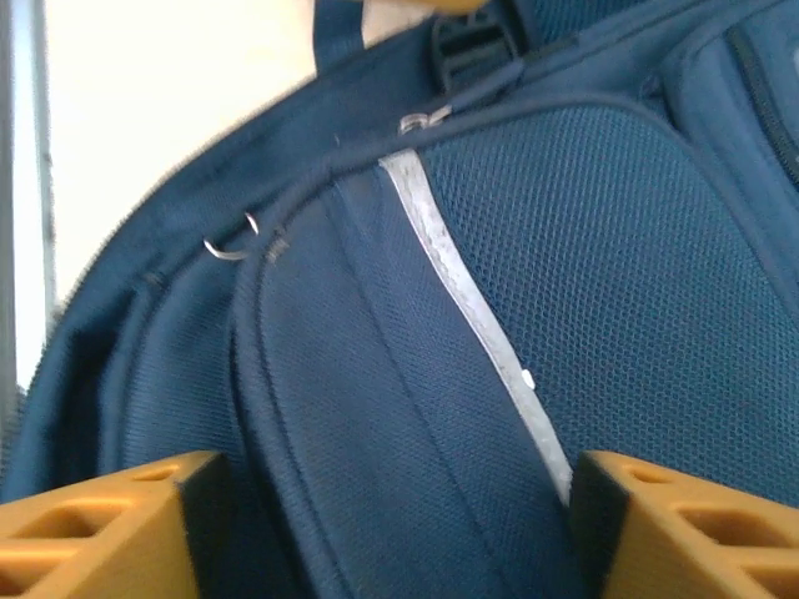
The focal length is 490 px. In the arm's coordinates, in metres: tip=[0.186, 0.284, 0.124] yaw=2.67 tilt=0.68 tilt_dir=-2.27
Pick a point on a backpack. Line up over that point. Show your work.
Backpack: at (481, 261)
Going straight down, the gripper lands at: (404, 481)
Gap right in the picture ≈ 0.018 m
Gap up in the picture ≈ 0.045 m
Picture right, in the arm's axes = (cos(yaw), sin(yaw)) = (cos(2.67), sin(2.67)) = (-0.891, 0.454)
Picture up, in the arm's axes = (-sin(yaw), cos(yaw)) = (-0.454, -0.891)
Move = gap right × picture right + gap up × picture up = 0.018 × (-0.891, 0.454) + 0.045 × (-0.454, -0.891) = (-0.036, -0.032) m
Target = tip + move = (0.186, 0.284) + (-0.036, -0.032) = (0.150, 0.252) m
Length of the move = √((-0.036)² + (-0.032)²) = 0.048 m
Already lined up (within 0.02 m)? 0.048 ≥ 0.02, so no
